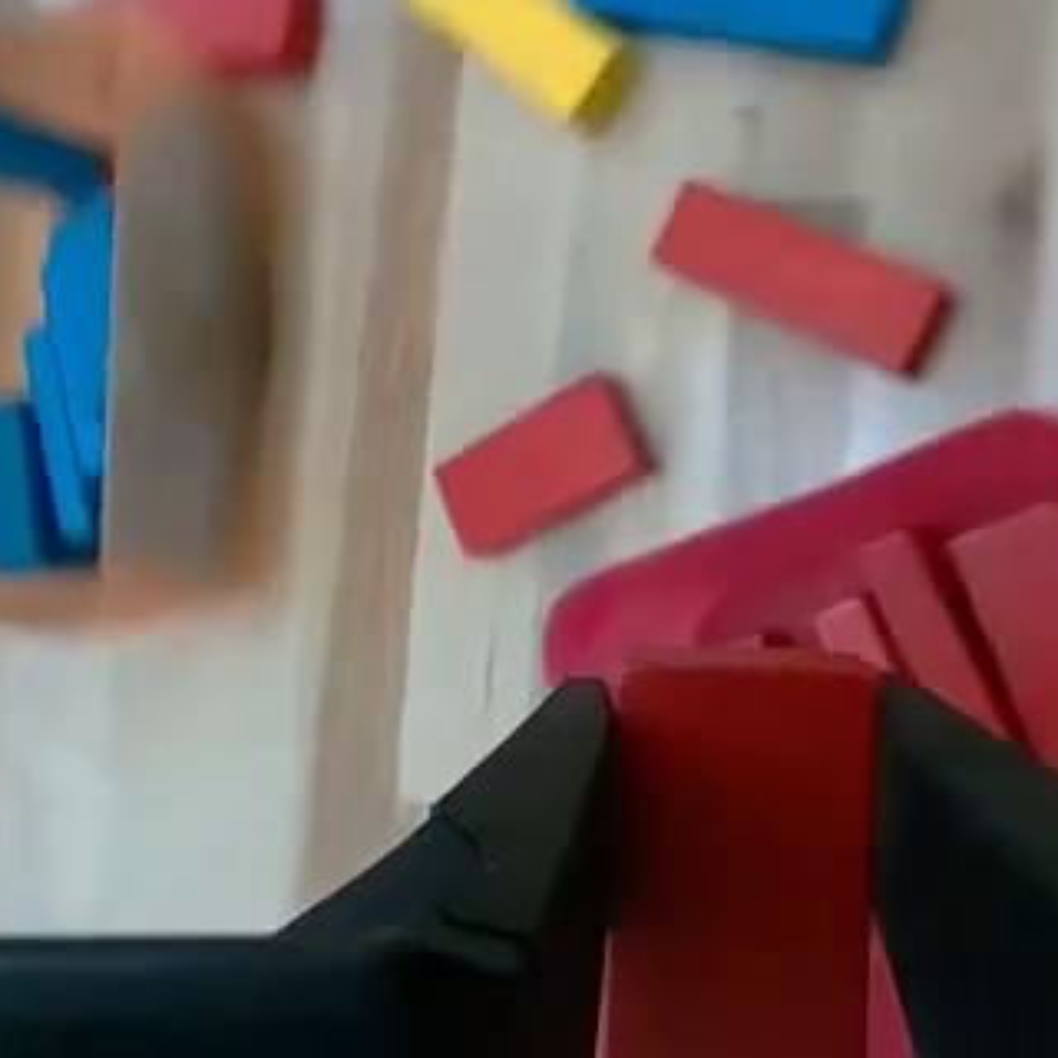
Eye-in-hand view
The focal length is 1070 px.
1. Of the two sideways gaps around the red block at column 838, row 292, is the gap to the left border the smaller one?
No.
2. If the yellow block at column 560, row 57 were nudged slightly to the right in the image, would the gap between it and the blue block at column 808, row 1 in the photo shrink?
Yes.
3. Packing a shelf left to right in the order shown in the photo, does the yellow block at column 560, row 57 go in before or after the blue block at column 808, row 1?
Before.
